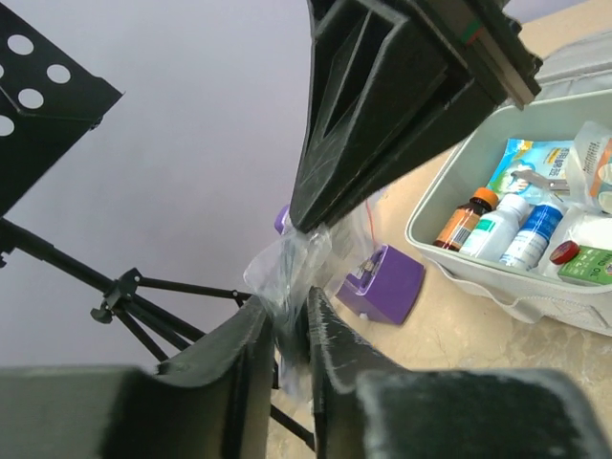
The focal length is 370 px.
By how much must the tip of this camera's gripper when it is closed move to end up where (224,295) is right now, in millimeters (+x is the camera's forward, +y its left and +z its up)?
(413, 124, -71)

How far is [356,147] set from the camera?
12.6cm

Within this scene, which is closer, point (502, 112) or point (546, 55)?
point (502, 112)

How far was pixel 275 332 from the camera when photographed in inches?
3.80

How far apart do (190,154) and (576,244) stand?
54.7 centimetres

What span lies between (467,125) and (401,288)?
37.5cm

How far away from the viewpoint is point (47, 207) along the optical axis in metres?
0.558

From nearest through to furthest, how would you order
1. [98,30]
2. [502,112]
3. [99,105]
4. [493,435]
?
[493,435] < [99,105] < [502,112] < [98,30]

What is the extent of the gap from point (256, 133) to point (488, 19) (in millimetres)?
580

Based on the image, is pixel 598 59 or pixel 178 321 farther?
pixel 178 321

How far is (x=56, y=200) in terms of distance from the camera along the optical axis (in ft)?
1.842

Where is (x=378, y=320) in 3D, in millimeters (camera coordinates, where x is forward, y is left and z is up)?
(516, -91, -122)

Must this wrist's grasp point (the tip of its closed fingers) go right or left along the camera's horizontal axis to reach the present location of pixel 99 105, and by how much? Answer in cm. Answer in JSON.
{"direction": "left", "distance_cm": 23.6}

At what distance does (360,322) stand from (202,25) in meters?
0.531

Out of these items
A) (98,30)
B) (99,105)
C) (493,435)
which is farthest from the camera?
(98,30)

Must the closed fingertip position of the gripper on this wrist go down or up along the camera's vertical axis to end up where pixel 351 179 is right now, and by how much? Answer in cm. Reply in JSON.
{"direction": "up", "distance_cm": 4.4}

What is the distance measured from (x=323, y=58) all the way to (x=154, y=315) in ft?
1.364

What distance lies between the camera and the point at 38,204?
554mm

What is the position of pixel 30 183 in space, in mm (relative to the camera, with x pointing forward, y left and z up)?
(368, 282, 49)

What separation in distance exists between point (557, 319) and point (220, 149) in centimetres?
53.5

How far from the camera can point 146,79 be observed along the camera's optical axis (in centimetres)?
57.9

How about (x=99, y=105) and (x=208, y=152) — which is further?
(x=208, y=152)

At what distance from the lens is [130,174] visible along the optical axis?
59.4 cm

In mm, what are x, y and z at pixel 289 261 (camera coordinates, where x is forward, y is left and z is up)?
(137, 8, -11)

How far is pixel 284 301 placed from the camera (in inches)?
4.84

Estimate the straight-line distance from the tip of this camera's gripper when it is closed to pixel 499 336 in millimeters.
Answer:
318

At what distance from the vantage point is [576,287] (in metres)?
0.272
